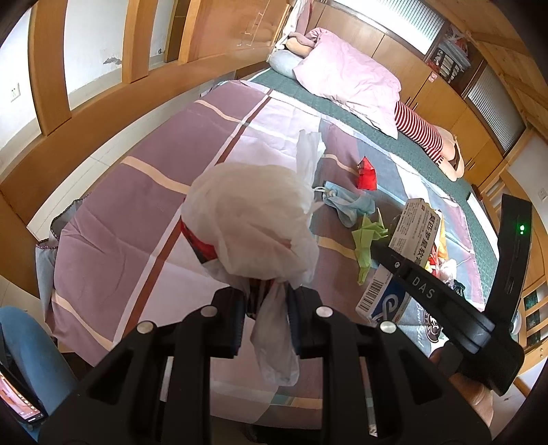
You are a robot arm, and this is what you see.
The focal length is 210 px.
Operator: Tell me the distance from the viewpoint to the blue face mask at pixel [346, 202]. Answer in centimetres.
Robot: 30.5cm
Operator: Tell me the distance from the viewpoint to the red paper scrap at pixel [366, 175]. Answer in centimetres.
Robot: 35.9cm
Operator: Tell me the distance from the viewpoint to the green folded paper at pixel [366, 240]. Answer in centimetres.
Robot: 26.5cm
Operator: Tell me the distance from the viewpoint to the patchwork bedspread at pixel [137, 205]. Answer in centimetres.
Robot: 21.4cm
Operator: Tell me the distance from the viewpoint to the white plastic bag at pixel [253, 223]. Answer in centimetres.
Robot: 9.0cm
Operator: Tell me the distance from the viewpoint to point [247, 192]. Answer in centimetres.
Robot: 9.5cm
